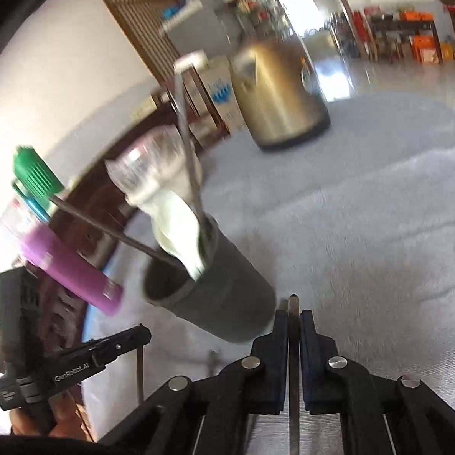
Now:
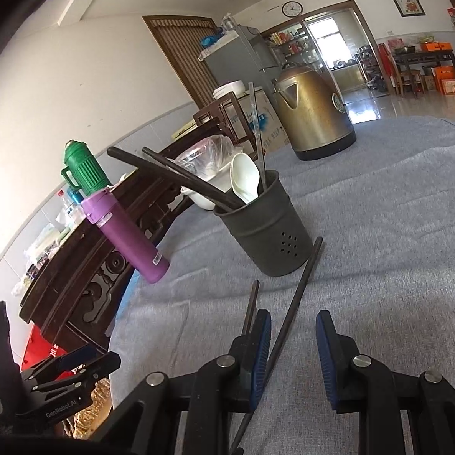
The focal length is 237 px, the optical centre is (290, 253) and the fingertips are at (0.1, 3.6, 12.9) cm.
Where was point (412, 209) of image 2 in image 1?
[407, 251]
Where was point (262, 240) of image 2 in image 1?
[210, 313]
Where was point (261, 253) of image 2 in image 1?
[210, 323]
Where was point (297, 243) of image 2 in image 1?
[254, 309]
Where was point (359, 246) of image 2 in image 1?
[336, 311]
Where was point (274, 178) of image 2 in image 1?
[216, 232]
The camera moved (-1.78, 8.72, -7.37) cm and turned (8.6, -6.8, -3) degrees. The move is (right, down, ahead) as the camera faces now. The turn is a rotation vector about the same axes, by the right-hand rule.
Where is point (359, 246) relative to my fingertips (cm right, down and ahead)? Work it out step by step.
In image 1: (336, 311)
Lens distortion: small
Without the rotation = (336, 311) rotated by (-8.6, 6.8, 3) degrees = (365, 356)
Parallax in y = 356 − 246 = 110 px
Pixels from centre = 356 − 253 = 103 px
Depth = (focal length × move down − pixels from centre × move ahead) / parallax = (237 × 8.72 − 103 × (-7.37)) / 110 = (2066.64 − (-759.11)) / 110 = 2825.75 / 110 = 25.7 cm
Right of the camera ≈ 7.8 cm
Down from the camera ≈ -0.8 cm
Offset = (right, down, depth) − fingertips = (7.8, -0.8, 25.7) − (0.1, 3.6, 12.9) = (7.7, -4.4, 12.8) cm
Would the fingertips close on that exact spot? no
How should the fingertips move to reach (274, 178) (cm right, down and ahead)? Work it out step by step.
In image 1: (216, 232)
Lens distortion: small
Without the rotation = (216, 232) rotated by (-8.6, 6.8, 3) degrees = (246, 265)
Parallax in y = 265 − 178 = 87 px
Pixels from centre = 265 − 253 = 12 px
Depth = (focal length × move down − pixels from centre × move ahead) / parallax = (237 × 8.72 − 12 × (-7.37)) / 87 = (2066.64 − (-88.44)) / 87 = 2155.08 / 87 = 24.8 cm
Right of the camera ≈ -1.7 cm
Down from the camera ≈ -8.2 cm
Offset = (right, down, depth) − fingertips = (-1.7, -8.2, 24.8) − (0.1, 3.6, 12.9) = (-1.8, -11.8, 11.9) cm
Would the fingertips close on that exact spot? no
